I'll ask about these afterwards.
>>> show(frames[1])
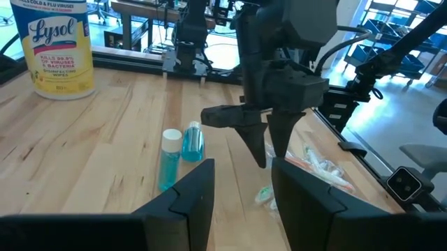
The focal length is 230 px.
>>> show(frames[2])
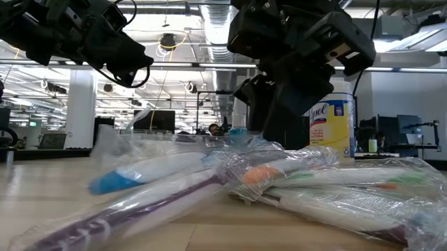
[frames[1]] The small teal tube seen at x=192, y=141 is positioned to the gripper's left.
